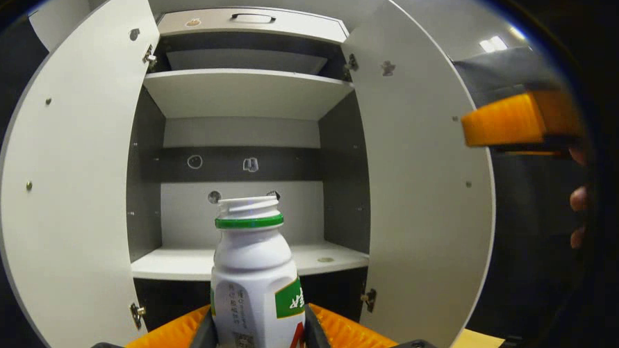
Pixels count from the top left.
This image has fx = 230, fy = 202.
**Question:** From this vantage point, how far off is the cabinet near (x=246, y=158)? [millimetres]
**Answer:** Approx. 628 mm

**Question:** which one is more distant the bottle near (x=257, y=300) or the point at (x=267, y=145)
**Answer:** The point at (x=267, y=145)

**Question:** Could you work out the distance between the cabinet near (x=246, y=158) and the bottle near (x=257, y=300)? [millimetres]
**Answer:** Approx. 572 mm

